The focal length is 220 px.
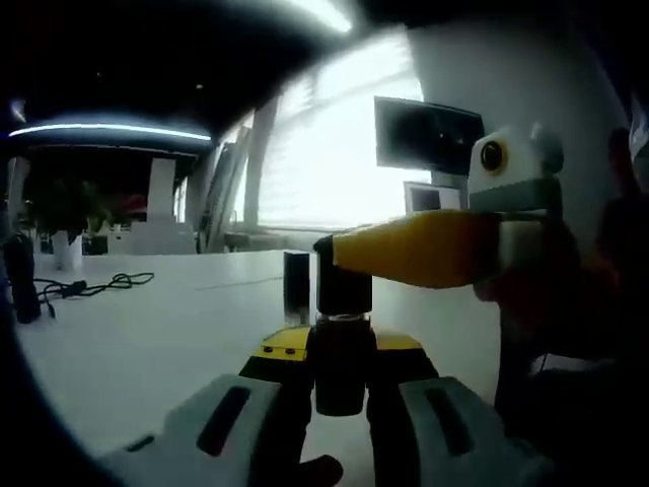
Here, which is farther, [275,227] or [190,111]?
[190,111]

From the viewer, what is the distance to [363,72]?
4.676ft

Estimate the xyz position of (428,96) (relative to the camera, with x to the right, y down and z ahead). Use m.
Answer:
(0.625, -0.887, 1.078)

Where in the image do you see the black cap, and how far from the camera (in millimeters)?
(345, 292), 93 millimeters

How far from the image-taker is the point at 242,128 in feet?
7.147

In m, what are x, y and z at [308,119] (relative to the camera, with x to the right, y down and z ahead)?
(-0.224, -1.116, 1.868)

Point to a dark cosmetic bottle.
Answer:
[340,373]

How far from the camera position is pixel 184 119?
9.266 feet

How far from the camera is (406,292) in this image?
1.676 ft

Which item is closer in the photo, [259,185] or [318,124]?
[318,124]

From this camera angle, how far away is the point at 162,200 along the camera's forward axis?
3922 mm

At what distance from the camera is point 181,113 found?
2589mm

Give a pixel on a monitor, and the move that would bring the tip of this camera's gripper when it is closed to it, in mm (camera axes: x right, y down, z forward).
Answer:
(426, 132), offset (445, -526, 730)

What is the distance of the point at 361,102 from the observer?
1460mm

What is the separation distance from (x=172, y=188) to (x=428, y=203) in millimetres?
5452

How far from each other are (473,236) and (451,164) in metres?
0.998

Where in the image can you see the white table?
(132, 345)

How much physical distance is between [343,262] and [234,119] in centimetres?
410.5

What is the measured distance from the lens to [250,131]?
7.387 ft

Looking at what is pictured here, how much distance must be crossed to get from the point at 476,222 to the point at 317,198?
1.740m

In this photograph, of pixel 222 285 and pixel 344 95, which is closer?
pixel 222 285
